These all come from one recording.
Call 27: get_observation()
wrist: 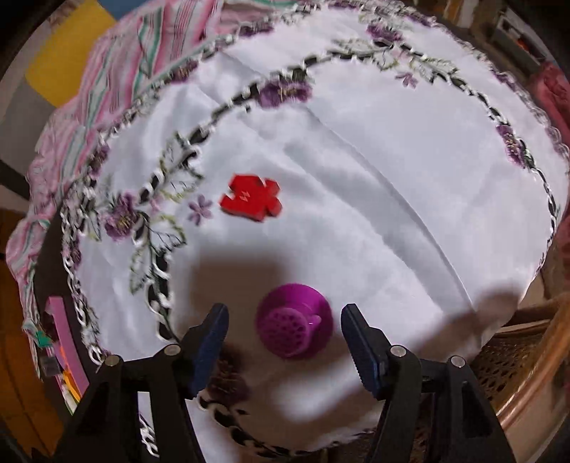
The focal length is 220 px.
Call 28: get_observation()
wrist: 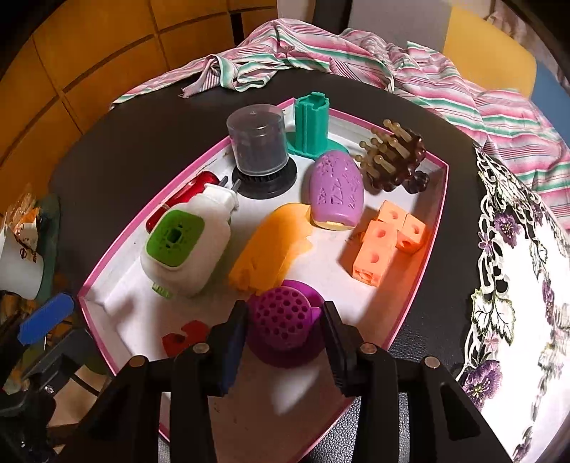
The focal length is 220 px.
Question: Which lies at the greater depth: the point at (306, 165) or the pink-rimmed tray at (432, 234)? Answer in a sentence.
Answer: The point at (306, 165) is further away.

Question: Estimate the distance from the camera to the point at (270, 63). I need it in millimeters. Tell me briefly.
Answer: Estimated at 331 millimeters.

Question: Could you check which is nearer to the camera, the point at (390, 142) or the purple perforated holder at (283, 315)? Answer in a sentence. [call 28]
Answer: That would be the purple perforated holder at (283, 315).

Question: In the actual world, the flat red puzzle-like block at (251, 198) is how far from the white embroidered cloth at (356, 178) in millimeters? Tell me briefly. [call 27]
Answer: Close to 85 millimeters.

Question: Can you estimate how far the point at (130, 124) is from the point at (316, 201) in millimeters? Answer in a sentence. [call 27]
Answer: The distance is about 313 millimeters.

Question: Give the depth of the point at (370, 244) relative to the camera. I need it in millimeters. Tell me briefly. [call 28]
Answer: Depth: 135 millimeters.

